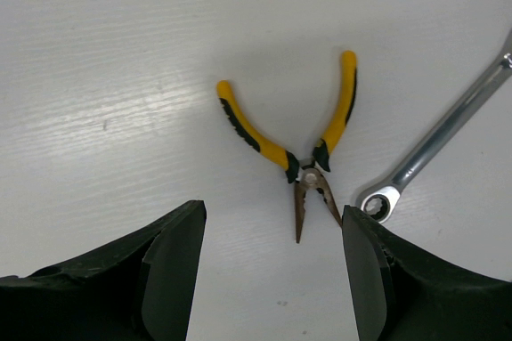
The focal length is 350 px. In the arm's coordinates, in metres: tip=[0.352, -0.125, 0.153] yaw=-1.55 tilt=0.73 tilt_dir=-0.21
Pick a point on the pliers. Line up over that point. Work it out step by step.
Pliers: at (307, 177)
Going straight down, the gripper lands at: (244, 162)
Gap right in the picture ≈ 0.051 m
Gap up in the picture ≈ -0.013 m
Picture right, in the arm's axes = (cos(yaw), sin(yaw)) = (cos(-1.55), sin(-1.55)) = (0.021, -1.000)
Picture up, in the arm's axes = (-sin(yaw), cos(yaw)) = (1.000, 0.021)
Move = gap right × picture right + gap up × picture up = 0.051 × (0.021, -1.000) + (-0.013) × (1.000, 0.021) = (-0.012, -0.051) m
Target = tip + move = (0.352, -0.125) + (-0.012, -0.051) = (0.340, -0.176) m
Distance to move = √((-0.012)² + (-0.051)²) = 0.052 m
Lined up already (within 0.02 m)? 0.052 ≥ 0.02, so no
